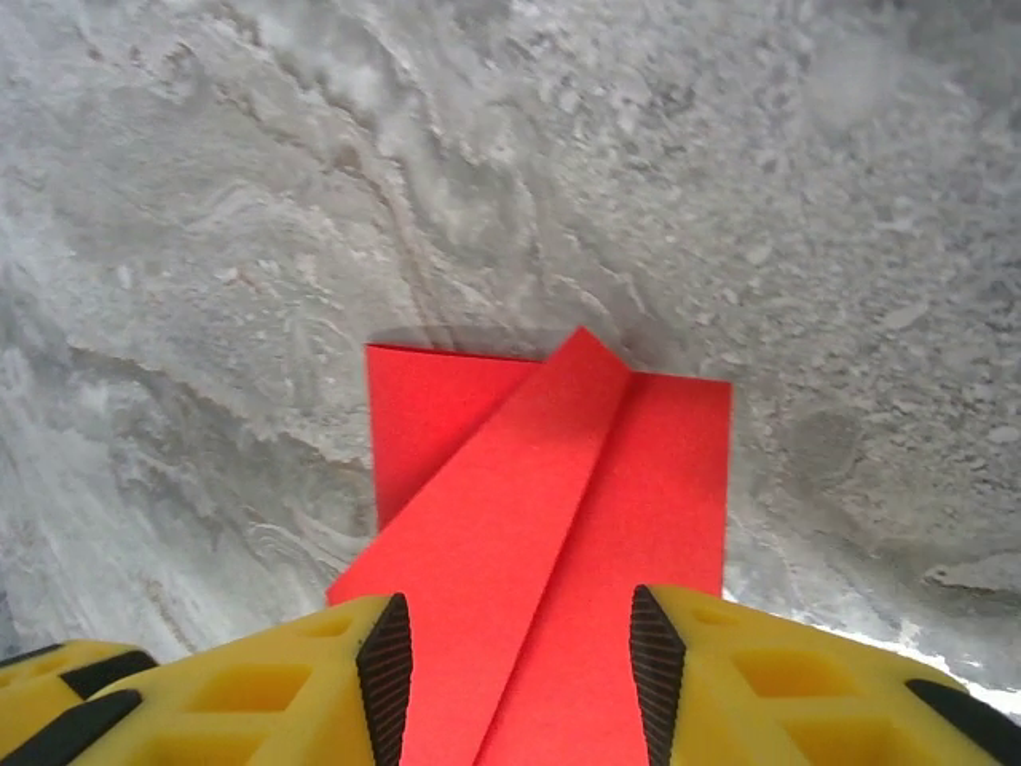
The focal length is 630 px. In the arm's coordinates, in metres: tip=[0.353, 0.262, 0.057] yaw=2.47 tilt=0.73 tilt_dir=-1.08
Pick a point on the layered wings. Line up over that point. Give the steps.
Layered wings: pixel (543, 479)
Going straight down, the gripper lands at: (644, 534)
Error right in the picture ~ -0.021 m
Error up in the picture ~ 0.009 m
Picture right, in the arm's axes = (cos(yaw), sin(yaw)) = (cos(2.47), sin(2.47)) = (-0.783, 0.622)
Picture up, in the arm's axes = (-sin(yaw), cos(yaw)) = (-0.622, -0.783)
Move = error right * picture right + error up * picture up = -0.021 * (-0.783, 0.622) + 0.009 * (-0.622, -0.783) = (0.011, -0.020) m
Goal = tip + move = (0.353, 0.262) + (0.011, -0.020) = (0.364, 0.242) m
Length of the move = sqrt(0.011**2 + (-0.020)**2) = 0.023 m
Lined up already (within 0.02 m)? 0.023 >= 0.02, so no
